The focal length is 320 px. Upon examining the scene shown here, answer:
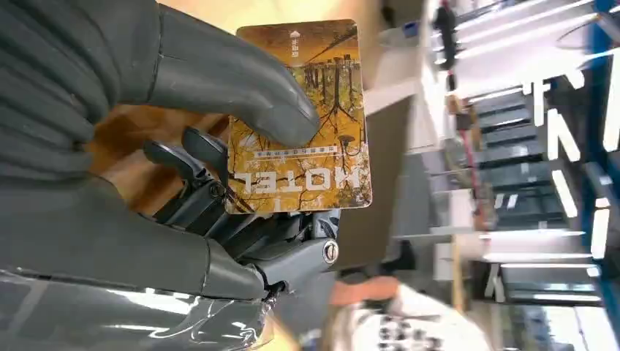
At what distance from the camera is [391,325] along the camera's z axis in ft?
3.22

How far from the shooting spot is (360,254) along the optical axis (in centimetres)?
37.2

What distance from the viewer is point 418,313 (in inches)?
40.06

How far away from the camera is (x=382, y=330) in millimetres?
976

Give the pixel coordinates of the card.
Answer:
(329, 135)

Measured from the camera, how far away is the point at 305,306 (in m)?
0.60

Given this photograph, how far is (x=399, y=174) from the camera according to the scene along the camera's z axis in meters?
0.41

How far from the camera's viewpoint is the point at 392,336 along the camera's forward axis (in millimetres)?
963
